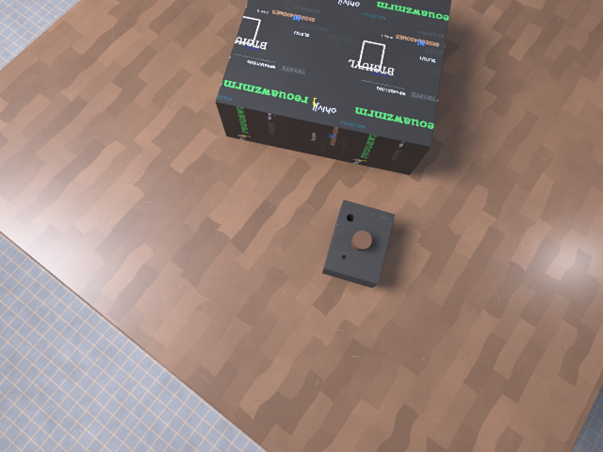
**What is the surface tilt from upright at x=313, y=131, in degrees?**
0

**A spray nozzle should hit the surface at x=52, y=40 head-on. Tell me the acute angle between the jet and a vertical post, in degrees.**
0

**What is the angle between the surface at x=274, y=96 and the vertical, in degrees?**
90

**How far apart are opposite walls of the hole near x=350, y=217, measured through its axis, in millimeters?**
9

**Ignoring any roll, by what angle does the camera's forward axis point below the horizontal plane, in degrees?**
74

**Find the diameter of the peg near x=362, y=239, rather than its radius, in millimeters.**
21

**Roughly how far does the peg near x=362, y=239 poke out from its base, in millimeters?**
10

